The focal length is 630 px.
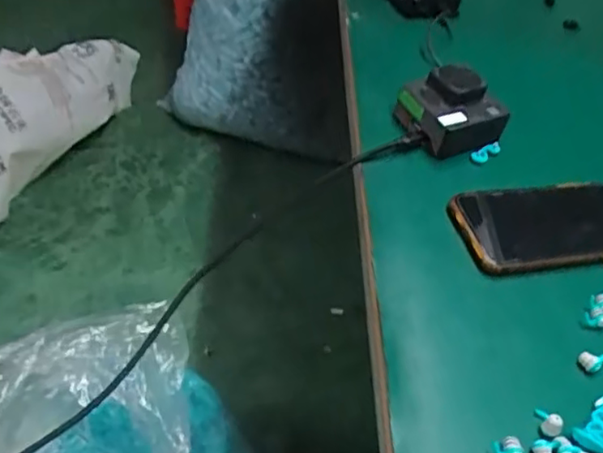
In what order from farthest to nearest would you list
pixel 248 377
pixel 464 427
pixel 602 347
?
pixel 248 377 > pixel 602 347 > pixel 464 427

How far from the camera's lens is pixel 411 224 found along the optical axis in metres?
0.496

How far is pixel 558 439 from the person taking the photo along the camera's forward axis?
372 millimetres

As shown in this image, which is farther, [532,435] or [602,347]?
[602,347]

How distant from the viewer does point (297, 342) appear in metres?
1.299

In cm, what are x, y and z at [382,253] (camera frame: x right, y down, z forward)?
(6.1, 2.0, 47.3)

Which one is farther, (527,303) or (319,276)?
(319,276)

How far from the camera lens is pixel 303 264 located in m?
1.338

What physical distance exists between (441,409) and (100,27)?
1.986 meters

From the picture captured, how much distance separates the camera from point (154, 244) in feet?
4.631

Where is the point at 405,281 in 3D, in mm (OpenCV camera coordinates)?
(76, 40, 458)

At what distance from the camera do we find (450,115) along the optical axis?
54.4 cm

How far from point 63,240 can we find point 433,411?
1170 millimetres

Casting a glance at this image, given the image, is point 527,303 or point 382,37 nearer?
point 527,303

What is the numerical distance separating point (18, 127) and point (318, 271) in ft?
2.210

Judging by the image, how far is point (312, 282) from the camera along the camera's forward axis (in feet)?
4.371

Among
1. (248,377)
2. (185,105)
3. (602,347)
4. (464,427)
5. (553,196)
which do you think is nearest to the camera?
(464,427)

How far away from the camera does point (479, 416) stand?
0.386 meters

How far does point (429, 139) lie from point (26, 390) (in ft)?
1.669

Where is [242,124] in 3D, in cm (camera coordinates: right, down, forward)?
(-14.4, -25.0, 157.9)

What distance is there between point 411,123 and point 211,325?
0.825 m

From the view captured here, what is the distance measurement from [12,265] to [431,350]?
1.118 metres

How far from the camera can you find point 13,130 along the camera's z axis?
1.287m
